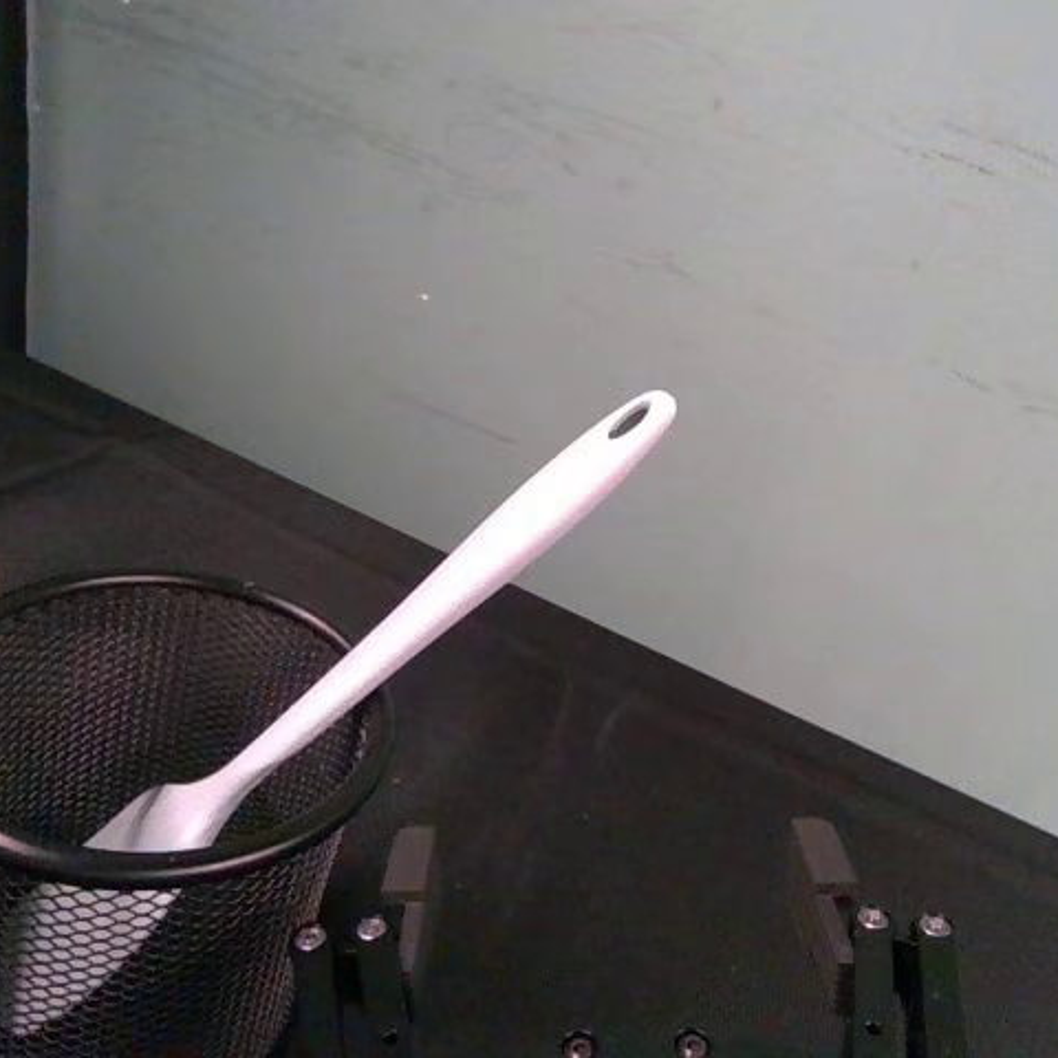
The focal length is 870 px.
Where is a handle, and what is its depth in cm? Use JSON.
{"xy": [596, 461], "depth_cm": 18.3}
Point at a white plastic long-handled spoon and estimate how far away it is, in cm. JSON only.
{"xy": [175, 816], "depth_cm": 18.5}
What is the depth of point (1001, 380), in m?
0.624
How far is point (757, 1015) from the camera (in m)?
0.295
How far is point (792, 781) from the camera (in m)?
0.386
